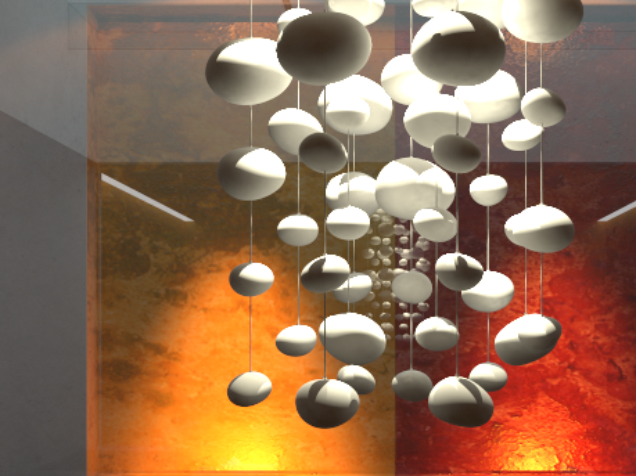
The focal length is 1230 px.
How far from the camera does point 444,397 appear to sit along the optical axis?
1.96 metres

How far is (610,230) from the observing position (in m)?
6.70

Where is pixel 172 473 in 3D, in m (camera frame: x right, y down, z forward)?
(-0.80, 1.30, 6.76)

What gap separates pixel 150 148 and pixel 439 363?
6.52 ft

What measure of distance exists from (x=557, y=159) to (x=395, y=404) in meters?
1.62

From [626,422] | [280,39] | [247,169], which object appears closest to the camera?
[280,39]

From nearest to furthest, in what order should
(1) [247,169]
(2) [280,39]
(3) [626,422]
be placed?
1. (2) [280,39]
2. (1) [247,169]
3. (3) [626,422]

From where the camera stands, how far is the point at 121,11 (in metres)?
6.96

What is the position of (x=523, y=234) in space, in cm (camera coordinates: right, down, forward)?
(35, -1, 212)

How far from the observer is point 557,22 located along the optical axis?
2.11 meters

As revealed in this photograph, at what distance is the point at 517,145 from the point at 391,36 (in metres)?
4.66

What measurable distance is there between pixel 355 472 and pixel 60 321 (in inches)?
72.0

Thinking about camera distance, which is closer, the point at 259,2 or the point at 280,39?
the point at 280,39

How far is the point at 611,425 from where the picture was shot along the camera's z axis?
662cm

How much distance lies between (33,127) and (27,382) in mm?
1406

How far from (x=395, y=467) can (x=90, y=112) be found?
2578 mm

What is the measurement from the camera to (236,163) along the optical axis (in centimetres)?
215

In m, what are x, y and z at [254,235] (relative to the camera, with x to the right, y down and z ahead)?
(-0.35, -0.01, 6.82)

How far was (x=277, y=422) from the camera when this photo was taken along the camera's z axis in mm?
6740

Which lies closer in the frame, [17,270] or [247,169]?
[247,169]

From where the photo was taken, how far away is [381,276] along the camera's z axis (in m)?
6.76

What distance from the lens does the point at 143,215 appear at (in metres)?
6.87
